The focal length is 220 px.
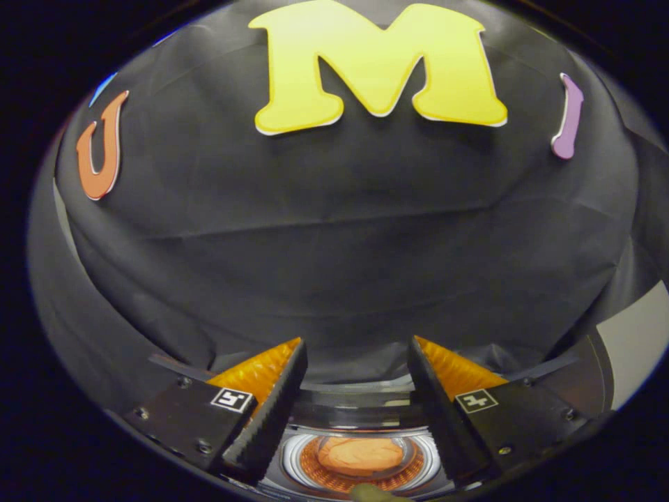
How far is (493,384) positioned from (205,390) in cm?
13.1

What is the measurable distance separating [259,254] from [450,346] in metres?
0.820

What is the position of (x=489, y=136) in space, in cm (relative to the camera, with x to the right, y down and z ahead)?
(24.1, -21.8, 24.9)

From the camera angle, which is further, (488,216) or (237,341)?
(237,341)

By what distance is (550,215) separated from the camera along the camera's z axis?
0.344m

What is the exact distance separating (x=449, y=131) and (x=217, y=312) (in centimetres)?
74.3

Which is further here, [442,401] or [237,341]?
[237,341]

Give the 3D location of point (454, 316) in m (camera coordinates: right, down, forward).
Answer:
(0.367, 0.238, 0.600)

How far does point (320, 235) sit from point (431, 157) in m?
0.238

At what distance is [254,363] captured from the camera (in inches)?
4.21

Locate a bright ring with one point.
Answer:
(290, 457)

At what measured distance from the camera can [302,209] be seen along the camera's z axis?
1.176 feet

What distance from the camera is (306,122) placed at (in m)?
0.260

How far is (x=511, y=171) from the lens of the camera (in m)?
0.289

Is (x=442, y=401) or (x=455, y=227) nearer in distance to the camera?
(x=442, y=401)

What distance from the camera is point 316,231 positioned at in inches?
15.34

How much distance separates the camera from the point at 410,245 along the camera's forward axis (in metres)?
0.409

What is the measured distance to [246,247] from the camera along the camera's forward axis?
1.372 ft
